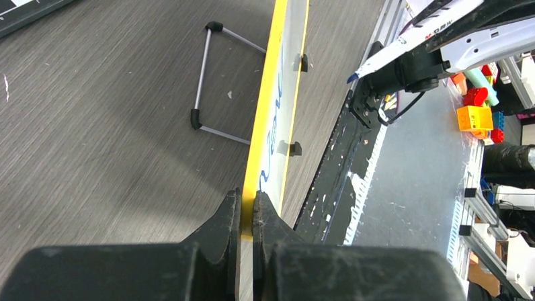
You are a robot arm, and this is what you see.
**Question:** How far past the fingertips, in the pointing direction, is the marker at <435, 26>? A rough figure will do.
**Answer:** 7 centimeters.

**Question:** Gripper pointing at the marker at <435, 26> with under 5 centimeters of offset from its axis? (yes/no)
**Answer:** No.

